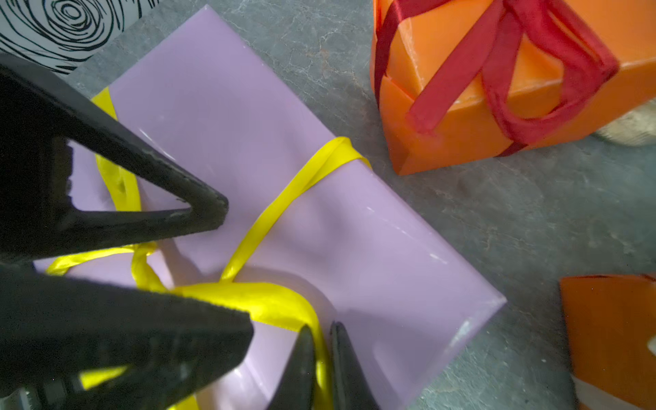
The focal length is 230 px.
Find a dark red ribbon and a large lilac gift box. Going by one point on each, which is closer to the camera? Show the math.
Dark red ribbon: at (486, 50), depth ≈ 13.3 cm
Large lilac gift box: at (349, 248), depth ≈ 10.4 cm
Compare the depths: 10.4 < 13.3
Closer: large lilac gift box
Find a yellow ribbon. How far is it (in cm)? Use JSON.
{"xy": [276, 306], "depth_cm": 9.7}
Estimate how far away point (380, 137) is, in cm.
25.6
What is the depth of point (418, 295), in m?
0.10
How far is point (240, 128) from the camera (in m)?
0.13
